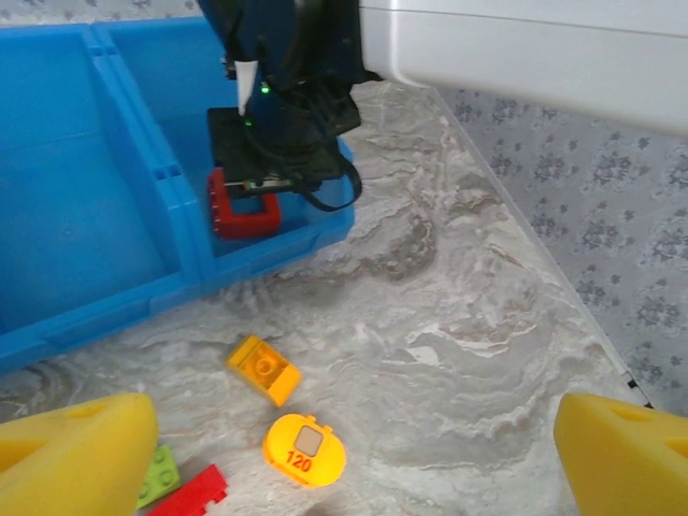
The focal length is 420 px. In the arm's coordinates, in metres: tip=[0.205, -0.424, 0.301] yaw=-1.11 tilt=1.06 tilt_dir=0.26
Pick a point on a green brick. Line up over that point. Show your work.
Green brick: pixel (163, 478)
Spot straight below the gripper: (234, 495)
Error right in the picture ~ -0.051 m
Error up in the picture ~ 0.008 m
Picture right, in the arm's axes = (cos(yaw), sin(yaw)) = (cos(-1.11), sin(-1.11)) = (0.445, -0.896)
Picture up, in the arm's axes = (-sin(yaw), cos(yaw)) = (0.896, 0.445)
Move = error right * picture right + error up * picture up = -0.051 * (0.445, -0.896) + 0.008 * (0.896, 0.445) = (-0.016, 0.049) m
Target = tip + move = (0.205, -0.424) + (-0.016, 0.049) = (0.189, -0.375) m
Length of the move = sqrt((-0.016)**2 + 0.049**2) = 0.052 m
Lined up already (within 0.02 m)? 0.052 >= 0.02, so no
